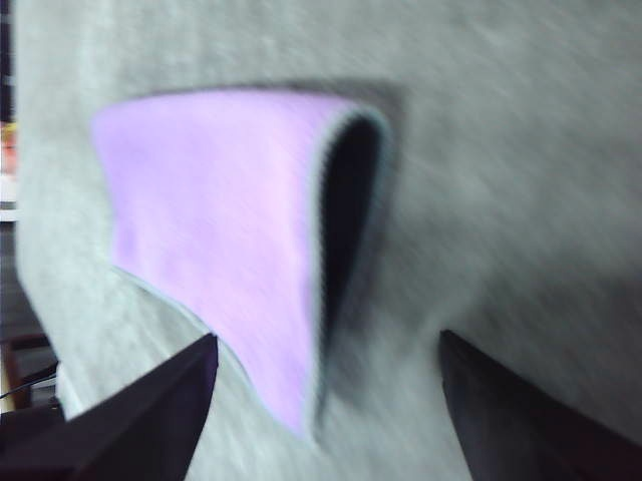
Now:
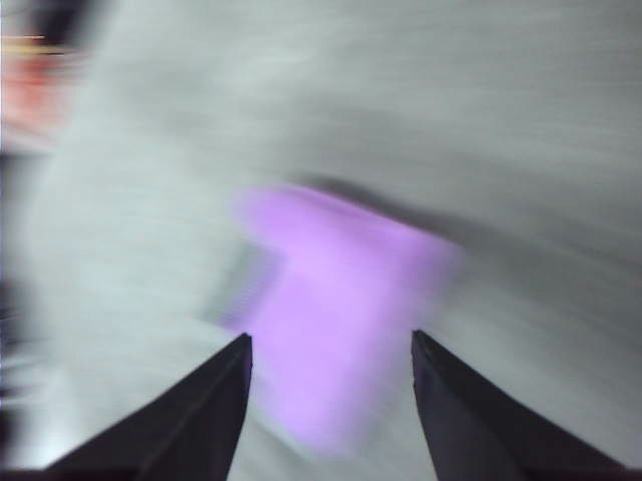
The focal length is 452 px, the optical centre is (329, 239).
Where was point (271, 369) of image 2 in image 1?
[148, 274]
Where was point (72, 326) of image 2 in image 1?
[67, 315]
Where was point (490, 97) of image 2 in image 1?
out of view
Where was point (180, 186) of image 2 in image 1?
[91, 159]
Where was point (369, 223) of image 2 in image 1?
[166, 106]
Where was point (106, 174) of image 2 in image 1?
[60, 179]
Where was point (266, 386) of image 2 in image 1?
[149, 291]
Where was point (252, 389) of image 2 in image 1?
[151, 301]
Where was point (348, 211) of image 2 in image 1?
[155, 105]
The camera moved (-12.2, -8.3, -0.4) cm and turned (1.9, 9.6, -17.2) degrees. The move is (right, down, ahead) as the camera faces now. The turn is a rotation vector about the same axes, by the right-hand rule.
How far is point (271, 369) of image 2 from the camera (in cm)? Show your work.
Same point in image 1: (148, 274)
Lens distortion: small
With the camera's turn undone = (148, 274) rotated by (-1.9, -9.6, 17.2) degrees = (49, 221)
Parallax in x = 49 - 271 = -222 px
Pixels from centre = 49 - 329 = -280 px
Depth = (focal length × move right - pixels from centre × move ahead) / parallax = (452 × (-12.2) - (-280) × (-0.4)) / (-222) = (-5514.4 - 112) / (-222) = -5626.4 / (-222) = 25.3 cm
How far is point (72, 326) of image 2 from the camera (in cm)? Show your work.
Same point in image 1: (67, 315)
Lens distortion: small
With the camera's turn undone = (67, 315) rotated by (-1.9, -9.6, 17.2) degrees = (-62, 237)
Parallax in x = -62 - 72 = -134 px
Pixels from centre = -62 - 329 = -391 px
Depth = (focal length × move right - pixels from centre × move ahead) / parallax = (452 × (-12.2) - (-391) × (-0.4)) / (-134) = (-5514.4 - 156.4) / (-134) = -5670.8 / (-134) = 42.3 cm
